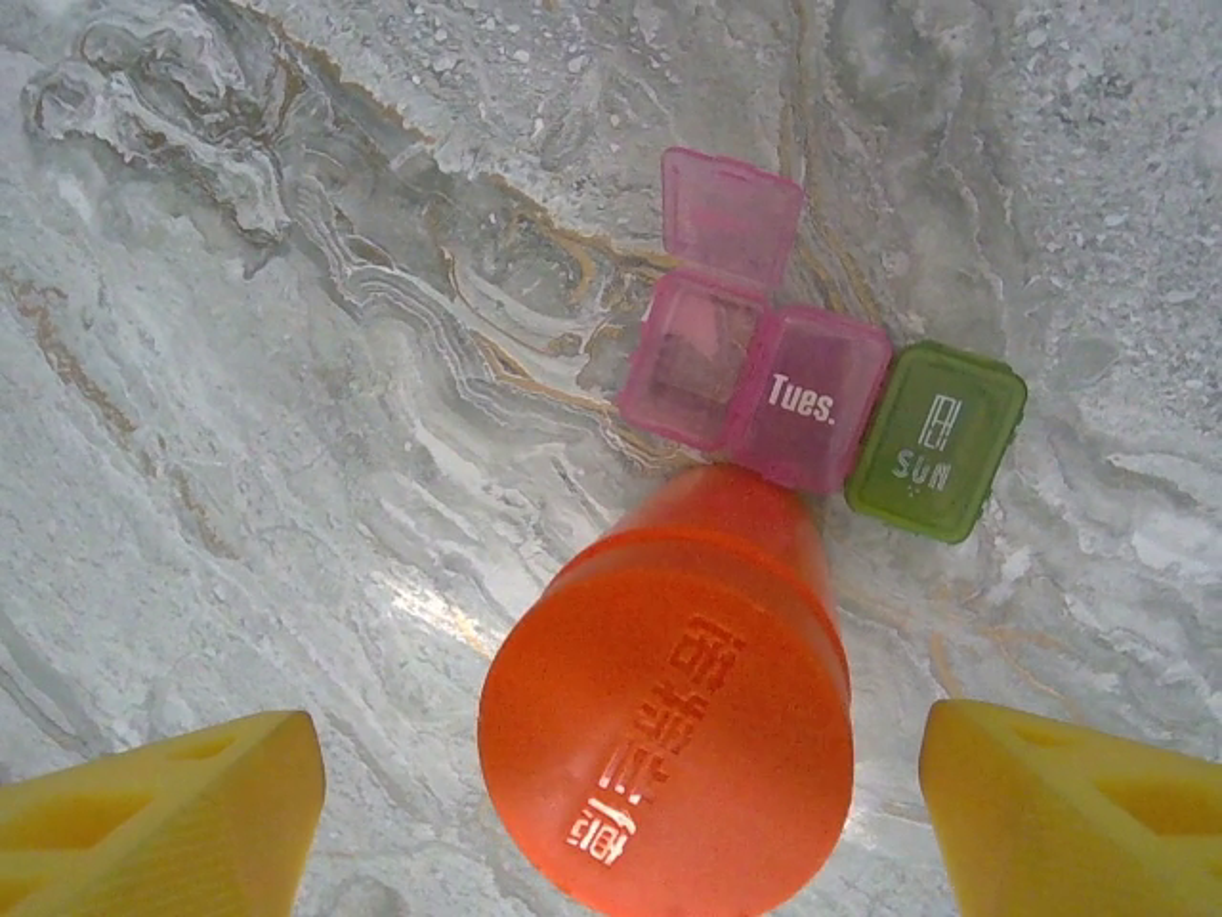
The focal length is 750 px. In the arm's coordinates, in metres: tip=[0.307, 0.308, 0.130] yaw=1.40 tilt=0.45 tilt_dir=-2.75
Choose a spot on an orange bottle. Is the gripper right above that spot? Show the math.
Orange bottle: at (669, 736)
Going straight down, the gripper lands at: (645, 700)
Gap right in the picture: about 0.003 m
Gap up in the picture: about -0.006 m
Picture right, in the arm's axes = (cos(yaw), sin(yaw)) = (cos(1.40), sin(1.40)) = (0.170, 0.985)
Picture up, in the arm's axes = (-sin(yaw), cos(yaw)) = (-0.985, 0.170)
Move = gap right * picture right + gap up * picture up = 0.003 * (0.170, 0.985) + (-0.006) * (-0.985, 0.170) = (0.006, 0.002) m
New position = tip + move = (0.307, 0.308) + (0.006, 0.002) = (0.313, 0.310) m
Length of the move = sqrt(0.006^2 + 0.002^2) = 0.006 m
Lined up (within 0.02 m)? 0.006 < 0.02, so yes
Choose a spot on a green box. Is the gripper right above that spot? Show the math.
Green box: at (948, 415)
Going straight down, the gripper lands at: (645, 700)
Gap right in the picture: about 0.052 m
Gap up in the picture: about 0.038 m
Picture right, in the arm's axes = (cos(yaw), sin(yaw)) = (cos(1.40), sin(1.40)) = (0.170, 0.985)
Picture up, in the arm's axes = (-sin(yaw), cos(yaw)) = (-0.985, 0.170)
Move = gap right * picture right + gap up * picture up = 0.052 * (0.170, 0.985) + 0.038 * (-0.985, 0.170) = (-0.029, 0.058) m
New position = tip + move = (0.307, 0.308) + (-0.029, 0.058) = (0.278, 0.366) m
Length of the move = sqrt((-0.029)^2 + 0.058^2) = 0.065 m
Lined up (within 0.02 m)? 0.065 >= 0.02, so no
